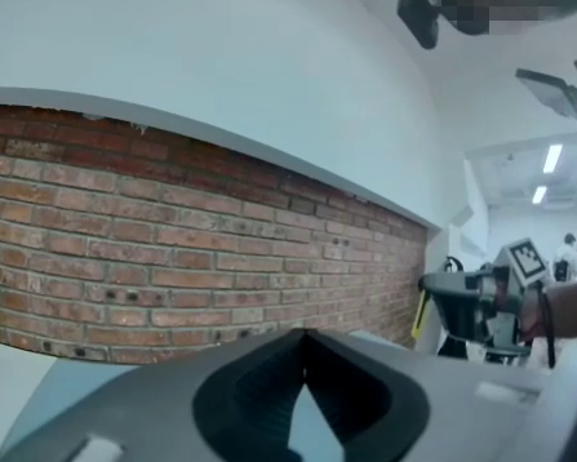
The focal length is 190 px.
Which is the more faraway one, the spot at (427, 236) or the spot at (212, 164)?
the spot at (427, 236)
How far is the spot at (400, 243) located from the spot at (230, 116) (centimeters)?
~118.0 cm
I need to know: is the spot at (455, 187) over 60 cm from the camera? Reply YES or NO.
YES
For my depth test, please say which of the spot at (230, 116) and the spot at (204, 252) is the farther object.
the spot at (204, 252)
